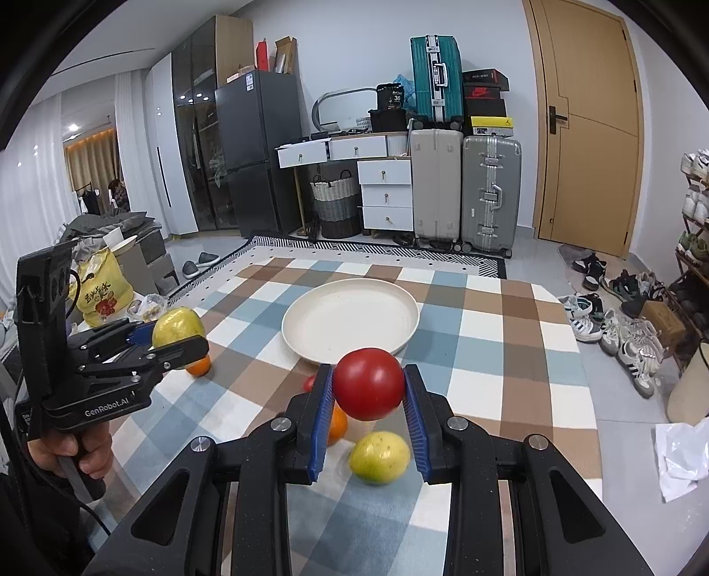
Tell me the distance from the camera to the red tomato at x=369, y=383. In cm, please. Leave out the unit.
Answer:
10.6
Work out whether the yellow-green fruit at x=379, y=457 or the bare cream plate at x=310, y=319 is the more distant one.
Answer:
bare cream plate
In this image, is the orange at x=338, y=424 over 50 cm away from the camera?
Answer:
Nope
